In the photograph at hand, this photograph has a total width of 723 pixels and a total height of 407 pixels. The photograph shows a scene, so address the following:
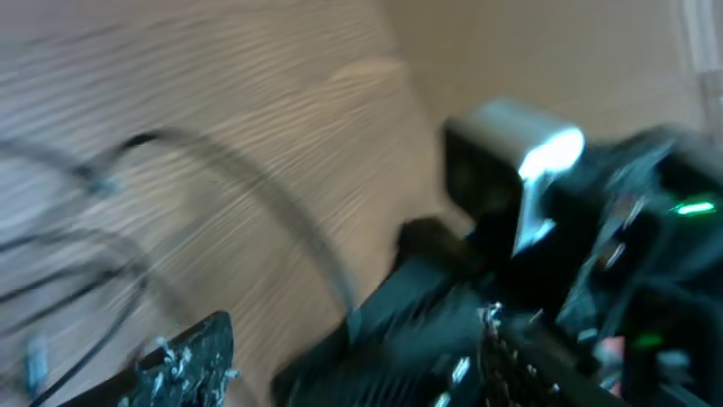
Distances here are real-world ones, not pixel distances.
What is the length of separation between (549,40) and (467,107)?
0.18m

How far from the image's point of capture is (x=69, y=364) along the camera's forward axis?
27.7cm

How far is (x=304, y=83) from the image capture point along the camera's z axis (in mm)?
516

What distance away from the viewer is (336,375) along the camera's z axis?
0.395ft

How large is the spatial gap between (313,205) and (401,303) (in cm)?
36.7

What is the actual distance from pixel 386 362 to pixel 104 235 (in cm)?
29.3

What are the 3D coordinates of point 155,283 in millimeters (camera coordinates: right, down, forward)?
(-188, 72, 331)

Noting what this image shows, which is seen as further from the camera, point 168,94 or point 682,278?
point 168,94

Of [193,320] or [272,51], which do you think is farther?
[272,51]

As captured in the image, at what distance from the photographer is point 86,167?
305 millimetres

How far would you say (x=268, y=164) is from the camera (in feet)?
1.47

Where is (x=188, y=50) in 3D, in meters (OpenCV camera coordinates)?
(-0.187, -0.165, 0.390)

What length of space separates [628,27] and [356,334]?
2.126ft

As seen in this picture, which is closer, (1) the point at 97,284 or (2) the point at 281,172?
(1) the point at 97,284

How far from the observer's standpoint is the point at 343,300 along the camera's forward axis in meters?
0.51

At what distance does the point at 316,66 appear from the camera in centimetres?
54.3

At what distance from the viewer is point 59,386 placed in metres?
0.27
